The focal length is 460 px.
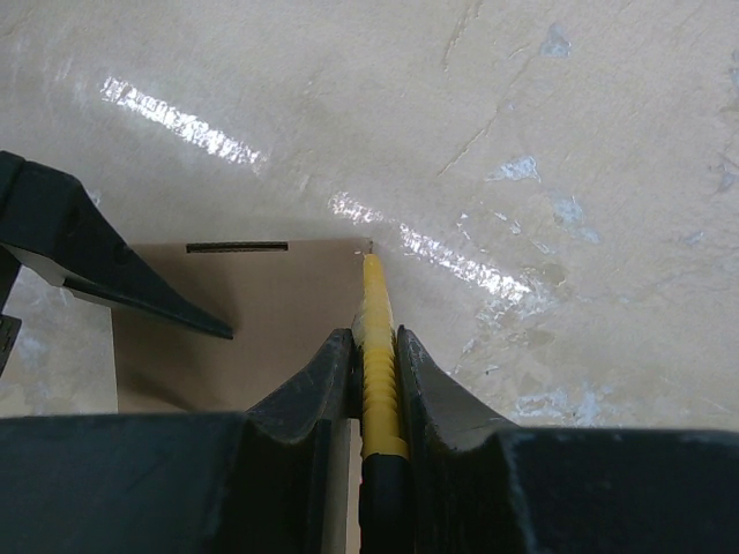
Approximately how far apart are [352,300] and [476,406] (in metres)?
0.142

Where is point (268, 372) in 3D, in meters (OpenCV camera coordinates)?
(-0.055, 0.044, 0.226)

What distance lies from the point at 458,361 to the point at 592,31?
0.198 metres

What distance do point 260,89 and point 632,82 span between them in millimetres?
206

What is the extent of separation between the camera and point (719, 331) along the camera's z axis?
263mm

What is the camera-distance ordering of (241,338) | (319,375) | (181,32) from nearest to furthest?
(319,375)
(241,338)
(181,32)

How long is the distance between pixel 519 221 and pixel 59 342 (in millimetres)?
272

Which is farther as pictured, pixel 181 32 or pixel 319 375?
pixel 181 32

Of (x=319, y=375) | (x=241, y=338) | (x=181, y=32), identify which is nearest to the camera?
(x=319, y=375)

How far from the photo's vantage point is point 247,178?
25.2 centimetres

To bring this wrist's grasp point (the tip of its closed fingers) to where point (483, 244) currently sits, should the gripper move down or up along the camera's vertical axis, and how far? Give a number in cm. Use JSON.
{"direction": "up", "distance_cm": 4.0}

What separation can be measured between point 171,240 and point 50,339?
9.2cm

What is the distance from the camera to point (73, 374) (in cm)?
26.0

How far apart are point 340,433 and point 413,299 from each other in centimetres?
17.6

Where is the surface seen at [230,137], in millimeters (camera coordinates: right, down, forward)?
(-82, -81, 250)

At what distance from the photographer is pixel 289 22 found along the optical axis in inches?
9.64

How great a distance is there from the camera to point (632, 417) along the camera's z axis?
0.266 m

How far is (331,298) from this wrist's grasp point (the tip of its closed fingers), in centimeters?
7.7

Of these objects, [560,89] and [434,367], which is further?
[560,89]

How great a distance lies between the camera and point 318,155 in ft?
0.824

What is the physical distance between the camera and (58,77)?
24.6 cm

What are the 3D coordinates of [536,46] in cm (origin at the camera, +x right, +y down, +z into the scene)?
(8.7, -13.1, 24.7)

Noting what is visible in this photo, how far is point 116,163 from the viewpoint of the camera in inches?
9.86

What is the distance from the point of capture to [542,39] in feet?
0.811

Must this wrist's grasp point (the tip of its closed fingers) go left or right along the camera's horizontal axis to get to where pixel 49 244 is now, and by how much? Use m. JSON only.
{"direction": "left", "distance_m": 0.085}

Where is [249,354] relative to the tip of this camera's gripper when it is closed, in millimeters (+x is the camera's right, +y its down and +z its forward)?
(-62, 17, 76)

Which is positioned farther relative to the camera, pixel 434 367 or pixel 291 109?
pixel 291 109
